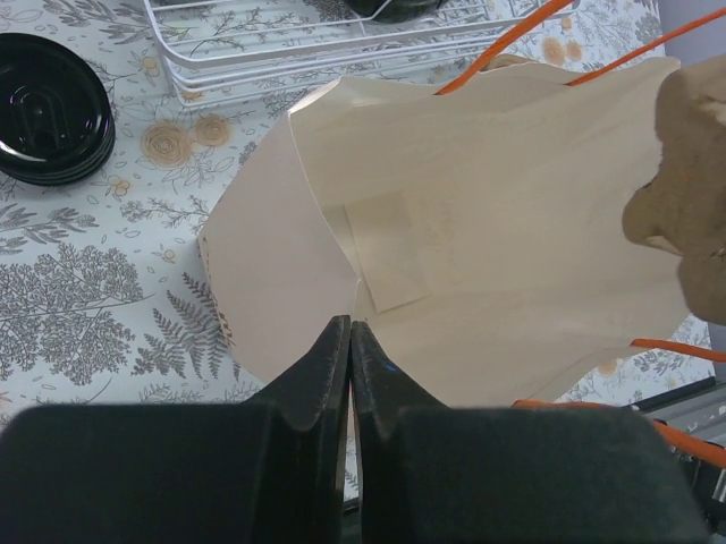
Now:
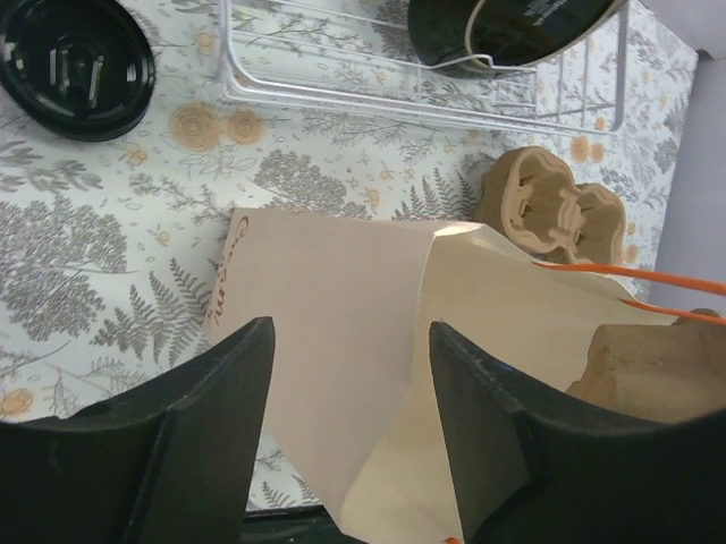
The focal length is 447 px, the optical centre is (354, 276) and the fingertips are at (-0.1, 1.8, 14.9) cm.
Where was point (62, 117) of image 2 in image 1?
[38, 164]
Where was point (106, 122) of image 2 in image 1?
[76, 157]
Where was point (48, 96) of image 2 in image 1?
[20, 151]
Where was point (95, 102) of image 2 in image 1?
[62, 142]
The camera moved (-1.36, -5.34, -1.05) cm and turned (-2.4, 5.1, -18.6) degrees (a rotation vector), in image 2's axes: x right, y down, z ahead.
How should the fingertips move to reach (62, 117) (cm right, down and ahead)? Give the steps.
Same point in image 1: (38, 164)
Lens distortion: small
Corrected for the turn = (38, 164) rotated by (2.4, -5.1, 18.6) degrees = (30, 26)
Disparity in y = 26 - 117 = -91 px
Pixels from centre = 26 - 276 = -250 px
Depth = (focal length * move down - pixels from centre * move ahead) / disparity = (447 * (-5.34) - (-250) * (-1.05)) / (-91) = (-2386.98 - 262.5) / (-91) = -2649.48 / (-91) = 29.1 cm
Right of the camera ~ -19.3 cm
Down from the camera ~ -10.5 cm
Offset = (right, down, depth) - fingertips = (-19.3, -10.5, 29.1) - (-0.1, 1.8, 14.9) = (-19.2, -12.3, 14.2) cm
Between the fingers? no
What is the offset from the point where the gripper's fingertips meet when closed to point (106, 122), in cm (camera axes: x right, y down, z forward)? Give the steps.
Same point in image 1: (76, 157)
Lens distortion: small
Corrected for the turn = (76, 157) rotated by (2.4, -5.1, 18.6) degrees = (74, 33)
Disparity in y = 33 - 122 = -89 px
Pixels from centre = 33 - 276 = -243 px
Depth = (focal length * move down - pixels from centre * move ahead) / disparity = (447 * (-5.34) - (-243) * (-1.05)) / (-89) = (-2386.98 - 255.15) / (-89) = -2642.13 / (-89) = 29.7 cm
Right of the camera ~ -16.7 cm
Down from the camera ~ -10.3 cm
Offset = (right, down, depth) - fingertips = (-16.7, -10.3, 29.7) - (-0.1, 1.8, 14.9) = (-16.6, -12.1, 14.8) cm
Between the fingers? no
